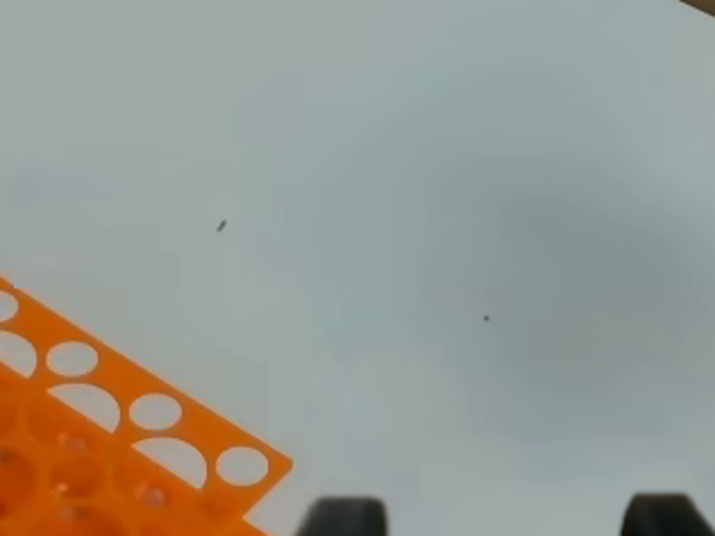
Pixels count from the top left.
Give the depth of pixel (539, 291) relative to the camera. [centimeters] The camera is 55.8 cm from pixel (539, 291).
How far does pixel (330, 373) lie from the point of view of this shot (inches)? 19.8 in or so.
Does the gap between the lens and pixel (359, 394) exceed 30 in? No
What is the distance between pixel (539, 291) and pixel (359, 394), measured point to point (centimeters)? Roughly 10.1 cm in a straight line.
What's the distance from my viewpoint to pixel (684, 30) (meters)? I'd say 0.747 m.
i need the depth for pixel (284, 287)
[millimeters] The depth is 534 mm.
